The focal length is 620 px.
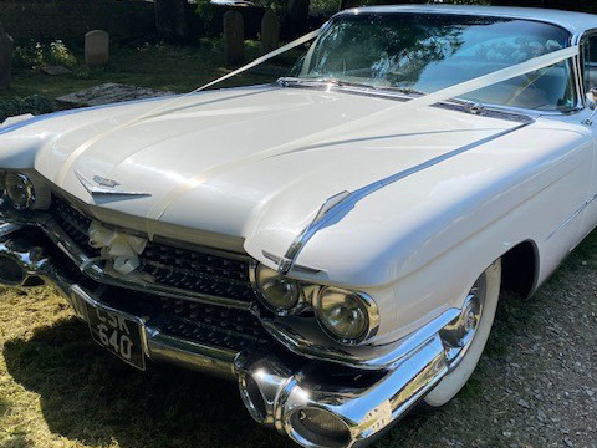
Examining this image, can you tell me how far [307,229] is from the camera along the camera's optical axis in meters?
1.78

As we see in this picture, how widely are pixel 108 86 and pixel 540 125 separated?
6.04m

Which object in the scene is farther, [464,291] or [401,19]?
[401,19]

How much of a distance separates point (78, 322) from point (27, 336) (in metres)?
0.23

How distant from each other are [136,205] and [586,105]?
2291 millimetres

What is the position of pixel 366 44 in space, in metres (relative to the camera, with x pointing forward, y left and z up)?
(3.61, -0.40, 1.06)

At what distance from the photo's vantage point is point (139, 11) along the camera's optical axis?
14981 millimetres

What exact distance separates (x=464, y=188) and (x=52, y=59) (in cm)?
1098

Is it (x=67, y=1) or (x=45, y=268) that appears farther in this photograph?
(x=67, y=1)

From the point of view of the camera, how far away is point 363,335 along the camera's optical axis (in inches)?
69.0

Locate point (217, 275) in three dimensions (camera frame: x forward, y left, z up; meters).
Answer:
(2.09, 0.27, -0.17)

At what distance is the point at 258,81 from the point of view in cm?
1086

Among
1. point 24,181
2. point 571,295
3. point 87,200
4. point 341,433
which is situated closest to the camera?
point 341,433

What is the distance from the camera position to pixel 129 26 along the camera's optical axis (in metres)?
14.8

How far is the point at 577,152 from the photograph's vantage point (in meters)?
2.74

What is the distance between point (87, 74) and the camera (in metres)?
10.8

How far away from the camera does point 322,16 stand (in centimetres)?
1855

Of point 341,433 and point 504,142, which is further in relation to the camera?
point 504,142

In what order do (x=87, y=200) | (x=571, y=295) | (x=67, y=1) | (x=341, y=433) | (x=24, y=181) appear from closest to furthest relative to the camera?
(x=341, y=433), (x=87, y=200), (x=24, y=181), (x=571, y=295), (x=67, y=1)

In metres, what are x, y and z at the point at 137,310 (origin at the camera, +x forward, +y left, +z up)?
(2.20, 0.57, -0.30)

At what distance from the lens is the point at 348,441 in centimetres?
175

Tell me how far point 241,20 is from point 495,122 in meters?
11.0

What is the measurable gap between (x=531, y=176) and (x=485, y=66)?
1001mm
